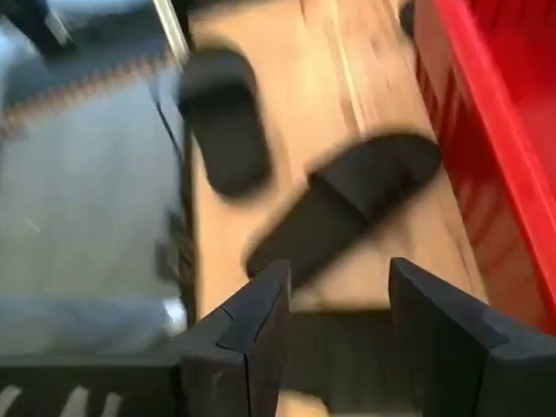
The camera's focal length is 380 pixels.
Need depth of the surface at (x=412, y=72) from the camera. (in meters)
Maybe 0.484 meters.
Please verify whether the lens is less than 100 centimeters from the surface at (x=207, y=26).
Yes.
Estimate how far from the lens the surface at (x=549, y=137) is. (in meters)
Around 0.399 meters.
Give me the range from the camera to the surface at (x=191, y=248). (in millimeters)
I'd estimate 475 millimeters.
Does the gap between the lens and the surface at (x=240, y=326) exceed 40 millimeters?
Yes.
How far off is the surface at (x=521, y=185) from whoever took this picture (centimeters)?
Roughly 20.1 centimeters from the viewpoint.
